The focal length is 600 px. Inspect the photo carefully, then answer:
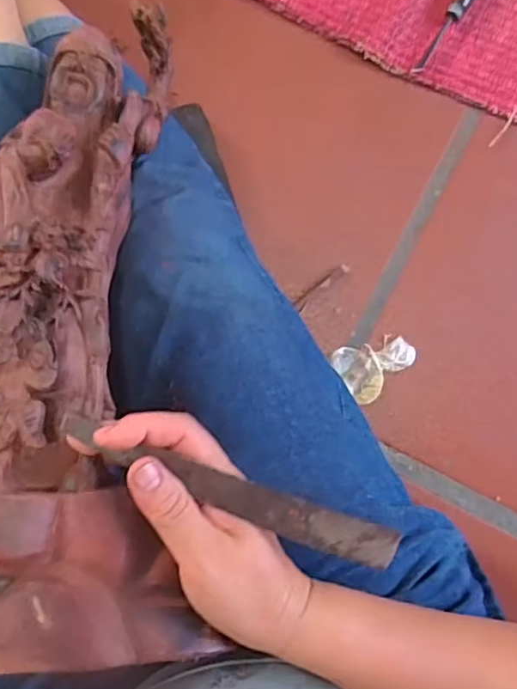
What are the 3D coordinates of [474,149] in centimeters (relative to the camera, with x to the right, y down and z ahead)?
(21.1, -19.1, 58.7)

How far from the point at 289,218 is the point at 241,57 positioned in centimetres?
16.6

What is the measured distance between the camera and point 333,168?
0.583 metres

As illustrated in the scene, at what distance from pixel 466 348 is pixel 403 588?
0.281 meters

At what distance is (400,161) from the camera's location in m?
0.587

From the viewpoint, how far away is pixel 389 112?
0.584m

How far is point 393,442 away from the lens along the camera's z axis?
58.6cm

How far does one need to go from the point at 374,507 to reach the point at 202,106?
1.339 feet

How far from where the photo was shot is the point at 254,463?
384 millimetres

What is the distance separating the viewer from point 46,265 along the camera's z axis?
33.5cm

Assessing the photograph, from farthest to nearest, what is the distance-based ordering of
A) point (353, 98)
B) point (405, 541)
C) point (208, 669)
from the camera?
point (353, 98), point (405, 541), point (208, 669)

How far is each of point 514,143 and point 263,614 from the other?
1.660ft

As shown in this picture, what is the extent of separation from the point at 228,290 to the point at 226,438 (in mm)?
107

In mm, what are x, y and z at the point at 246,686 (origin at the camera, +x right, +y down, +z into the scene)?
(-6, 174, 312)

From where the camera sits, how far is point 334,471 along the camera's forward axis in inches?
15.52

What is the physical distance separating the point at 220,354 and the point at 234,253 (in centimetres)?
11.1

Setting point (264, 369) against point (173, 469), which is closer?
point (173, 469)

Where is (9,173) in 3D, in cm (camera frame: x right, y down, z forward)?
(-15.3, -10.5, 36.7)

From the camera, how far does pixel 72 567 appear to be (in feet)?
0.971

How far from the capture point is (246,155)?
58.9 cm

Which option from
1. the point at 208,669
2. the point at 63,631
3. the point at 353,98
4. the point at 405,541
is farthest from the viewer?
the point at 353,98

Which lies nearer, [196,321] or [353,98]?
[196,321]

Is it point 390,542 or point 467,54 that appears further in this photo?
point 467,54
